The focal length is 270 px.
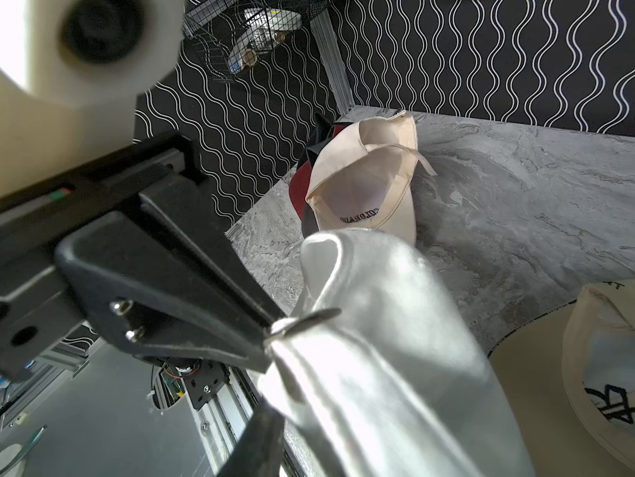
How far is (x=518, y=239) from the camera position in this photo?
420 millimetres

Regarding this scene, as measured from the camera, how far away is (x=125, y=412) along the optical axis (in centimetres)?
52.1

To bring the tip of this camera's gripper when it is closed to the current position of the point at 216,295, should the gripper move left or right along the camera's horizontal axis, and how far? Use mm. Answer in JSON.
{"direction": "left", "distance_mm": 36}

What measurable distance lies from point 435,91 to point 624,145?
0.38m

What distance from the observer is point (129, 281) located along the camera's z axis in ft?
0.26

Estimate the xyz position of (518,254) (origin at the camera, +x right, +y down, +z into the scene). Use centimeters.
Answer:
(31.2, 2.2, 40.7)

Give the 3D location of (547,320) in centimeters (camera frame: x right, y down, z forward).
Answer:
(26.5, 8.8, 30.2)

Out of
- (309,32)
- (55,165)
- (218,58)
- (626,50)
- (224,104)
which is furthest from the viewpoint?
(309,32)

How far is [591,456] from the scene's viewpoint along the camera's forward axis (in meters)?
0.27

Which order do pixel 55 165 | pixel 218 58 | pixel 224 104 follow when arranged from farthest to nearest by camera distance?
pixel 224 104 > pixel 218 58 > pixel 55 165

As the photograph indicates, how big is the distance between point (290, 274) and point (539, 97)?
1.985ft

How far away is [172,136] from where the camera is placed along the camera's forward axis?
126 millimetres

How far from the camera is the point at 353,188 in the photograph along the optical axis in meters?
0.50

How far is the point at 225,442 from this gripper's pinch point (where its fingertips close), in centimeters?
42.8

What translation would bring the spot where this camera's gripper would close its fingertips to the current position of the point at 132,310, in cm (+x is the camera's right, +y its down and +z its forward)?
(-6.8, -2.5, 0.0)

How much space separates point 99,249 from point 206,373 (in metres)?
0.49

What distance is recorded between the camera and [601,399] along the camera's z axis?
0.29 metres

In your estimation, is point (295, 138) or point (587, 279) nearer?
point (587, 279)

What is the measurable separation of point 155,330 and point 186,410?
1.542 ft

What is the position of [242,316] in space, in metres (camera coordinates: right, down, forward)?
(-0.026, 0.025, 0.092)

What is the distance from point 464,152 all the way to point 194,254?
2.050ft

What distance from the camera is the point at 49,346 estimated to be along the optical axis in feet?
0.32

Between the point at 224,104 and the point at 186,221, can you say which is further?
the point at 224,104

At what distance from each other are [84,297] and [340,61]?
3.072 ft

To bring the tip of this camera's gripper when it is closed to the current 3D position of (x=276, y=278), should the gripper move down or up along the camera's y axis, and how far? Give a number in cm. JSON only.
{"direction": "down", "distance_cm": 3.0}

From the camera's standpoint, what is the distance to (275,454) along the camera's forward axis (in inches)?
2.43

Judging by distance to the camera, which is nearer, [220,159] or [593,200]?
[593,200]
